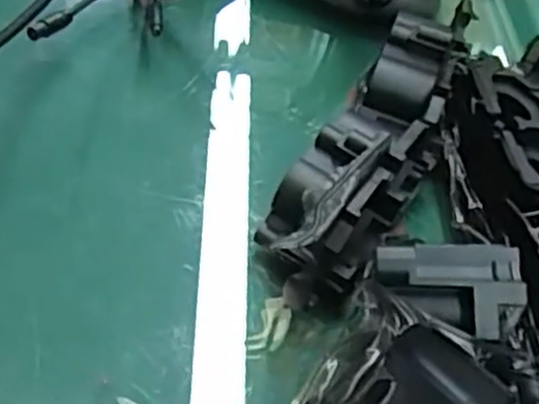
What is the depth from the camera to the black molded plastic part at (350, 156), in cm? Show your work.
Edge pixels: (470, 10), (285, 281)
Physical size across the line of sight ≈ 17.1 cm
Size in pixels = √((470 − 285)² + (281 − 10)²) = 328 px
Focal length ≈ 730 px
Distance from the camera = focal length × physical size / size in pixels = 730 × 17.1 / 328 = 38.1 cm
